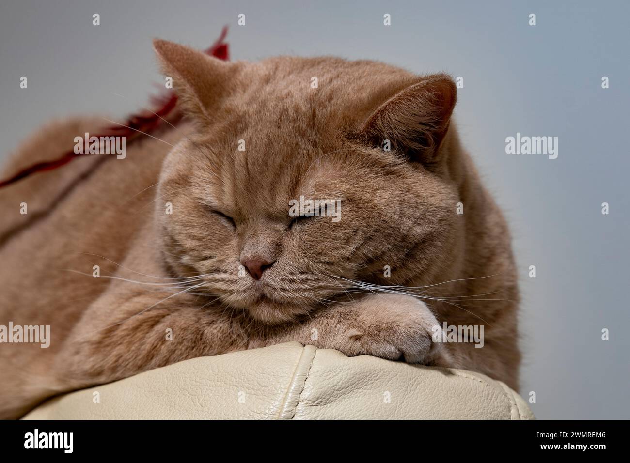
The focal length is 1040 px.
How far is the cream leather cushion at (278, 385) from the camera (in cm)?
40.4
